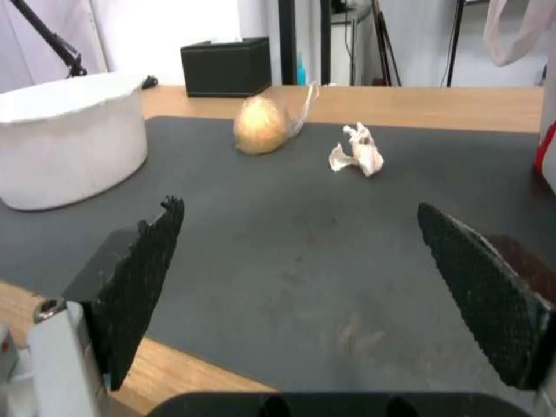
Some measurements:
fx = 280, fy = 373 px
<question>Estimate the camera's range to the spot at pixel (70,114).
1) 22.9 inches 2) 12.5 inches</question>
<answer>2</answer>
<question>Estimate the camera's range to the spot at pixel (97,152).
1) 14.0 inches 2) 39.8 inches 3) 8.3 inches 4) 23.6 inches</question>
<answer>1</answer>
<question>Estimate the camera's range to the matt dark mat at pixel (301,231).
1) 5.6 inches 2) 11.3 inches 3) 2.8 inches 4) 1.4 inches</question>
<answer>2</answer>
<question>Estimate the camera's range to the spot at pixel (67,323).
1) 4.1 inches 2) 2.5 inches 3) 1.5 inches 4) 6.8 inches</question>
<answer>2</answer>
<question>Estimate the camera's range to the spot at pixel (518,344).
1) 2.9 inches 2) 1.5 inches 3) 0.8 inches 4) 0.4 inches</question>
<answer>1</answer>
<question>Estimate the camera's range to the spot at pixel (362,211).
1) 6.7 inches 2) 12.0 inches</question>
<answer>2</answer>
